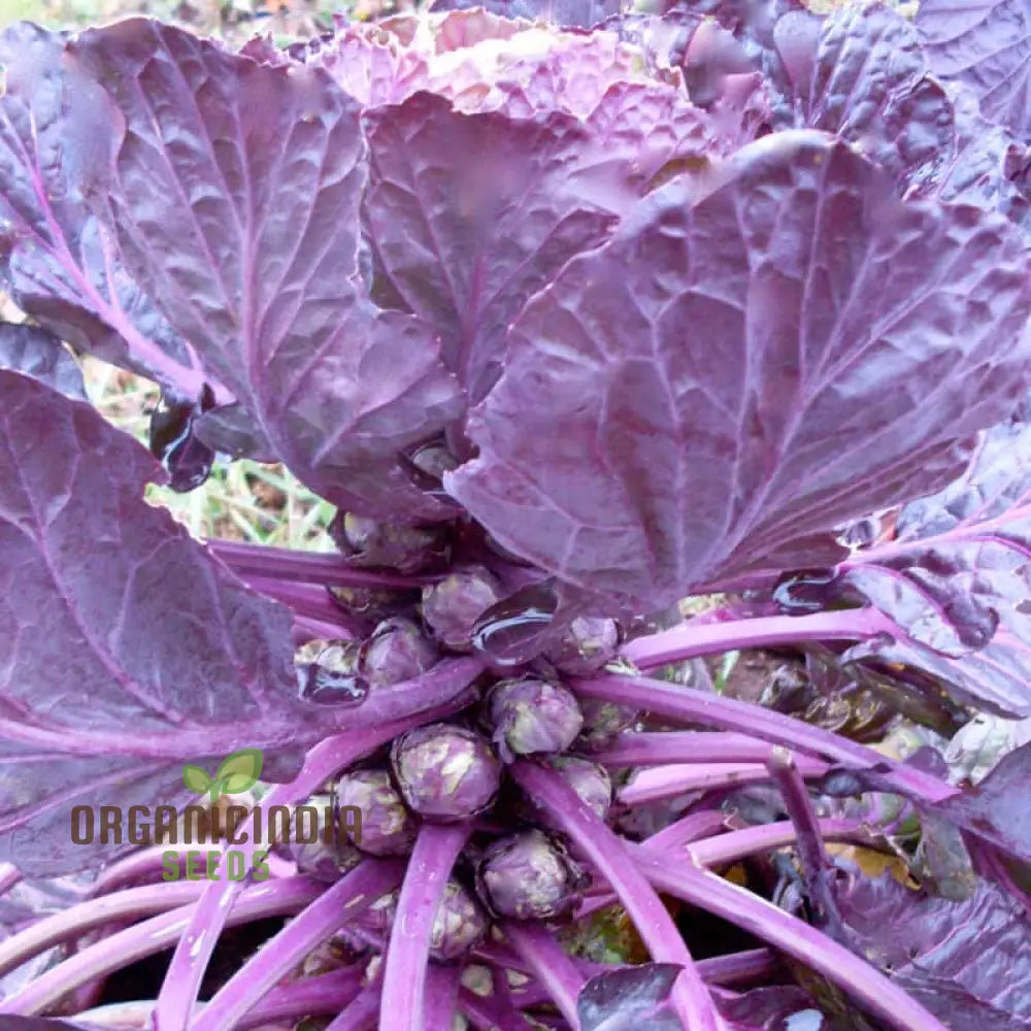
Looking at the picture, what's the actual width of the sprout bud seen at <445, 771>, in cm?
Answer:
About 3 cm.
How long would the purple brussels sprout seen at <389, 543> be if I held it up to a ruler, in cm?
Answer:
About 4 cm.
depth of the sprout bud seen at <445, 771>
Use cm.
Answer:
It's roughly 52 cm from the lens.
Along the viewing direction, how far away is the thick stem seen at <761, 728>, in cm?
Answer:
55 cm.
